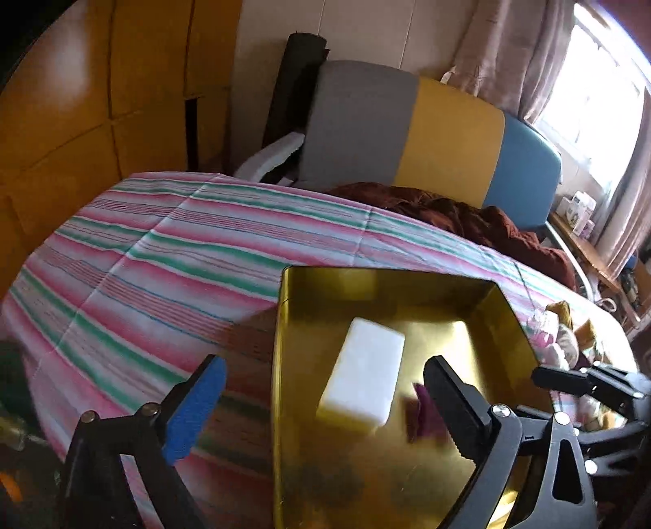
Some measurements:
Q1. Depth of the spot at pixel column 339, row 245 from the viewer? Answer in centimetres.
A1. 34.8

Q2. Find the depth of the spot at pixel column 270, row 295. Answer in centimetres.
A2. 26.9

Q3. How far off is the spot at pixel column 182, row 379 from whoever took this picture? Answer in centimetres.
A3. 18.6

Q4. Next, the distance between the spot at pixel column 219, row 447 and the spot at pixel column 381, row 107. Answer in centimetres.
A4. 92.4

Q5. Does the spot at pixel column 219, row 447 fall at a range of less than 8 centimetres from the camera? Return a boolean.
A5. False

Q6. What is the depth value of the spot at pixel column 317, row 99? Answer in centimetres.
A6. 65.3

